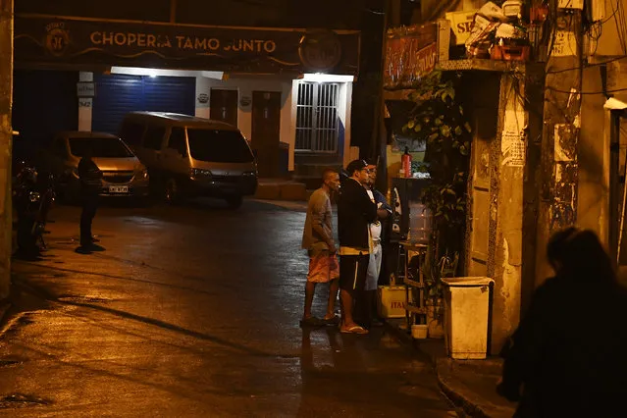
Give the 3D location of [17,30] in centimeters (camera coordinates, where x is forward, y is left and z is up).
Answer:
(2675, 739, 444)

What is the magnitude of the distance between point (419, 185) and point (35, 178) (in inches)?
254

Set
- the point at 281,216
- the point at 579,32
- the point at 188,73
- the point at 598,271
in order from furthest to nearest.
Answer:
the point at 188,73 → the point at 281,216 → the point at 579,32 → the point at 598,271

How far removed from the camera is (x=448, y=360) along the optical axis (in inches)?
401

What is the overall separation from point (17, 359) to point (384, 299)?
4262 mm

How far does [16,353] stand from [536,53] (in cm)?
573

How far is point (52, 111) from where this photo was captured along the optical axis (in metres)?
30.6

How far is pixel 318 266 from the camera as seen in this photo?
11.8 m

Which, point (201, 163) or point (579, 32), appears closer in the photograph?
point (579, 32)

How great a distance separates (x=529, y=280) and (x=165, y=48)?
18.5m

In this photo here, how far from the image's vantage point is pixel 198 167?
77.5 ft

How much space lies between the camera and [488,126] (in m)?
10.6

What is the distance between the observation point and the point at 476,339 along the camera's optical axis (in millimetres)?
10227

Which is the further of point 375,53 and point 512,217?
point 375,53

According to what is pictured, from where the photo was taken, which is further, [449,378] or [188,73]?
[188,73]

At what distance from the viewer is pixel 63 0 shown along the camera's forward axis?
29828 millimetres

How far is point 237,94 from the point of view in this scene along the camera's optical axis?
30.7 metres

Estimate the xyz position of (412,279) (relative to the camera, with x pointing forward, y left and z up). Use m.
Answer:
(11.82, -1.09, -0.77)

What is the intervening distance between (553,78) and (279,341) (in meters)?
3.97

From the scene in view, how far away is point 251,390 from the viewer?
30.6ft

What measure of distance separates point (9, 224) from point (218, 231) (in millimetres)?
8174

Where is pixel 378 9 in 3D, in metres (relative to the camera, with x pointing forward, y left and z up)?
(31.61, -1.91, 5.89)

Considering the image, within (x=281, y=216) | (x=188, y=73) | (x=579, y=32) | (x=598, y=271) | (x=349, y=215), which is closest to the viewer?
(x=598, y=271)
